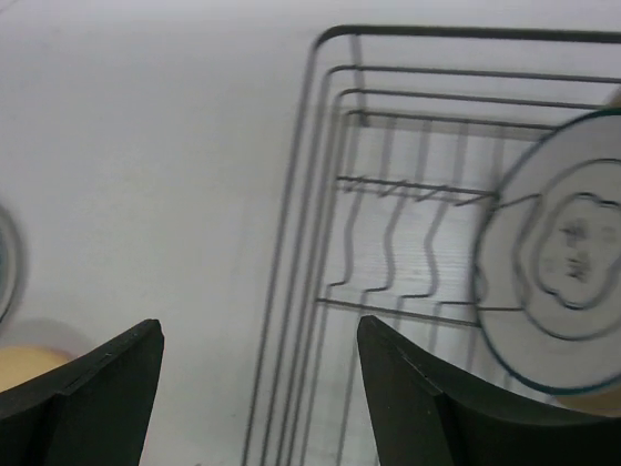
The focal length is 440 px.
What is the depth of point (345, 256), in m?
0.396
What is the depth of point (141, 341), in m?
0.125
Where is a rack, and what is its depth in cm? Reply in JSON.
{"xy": [417, 117], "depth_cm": 39.3}
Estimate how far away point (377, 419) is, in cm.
12.3
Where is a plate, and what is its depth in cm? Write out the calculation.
Location: (577, 276)
Endpoints: (550, 134), (550, 392)
Apparent size = 392 - 134 = 258 px
Real size ≈ 17.7 cm
Depth = focal length × real size / apparent size = 440 × 17.7 / 258 = 30.2 cm
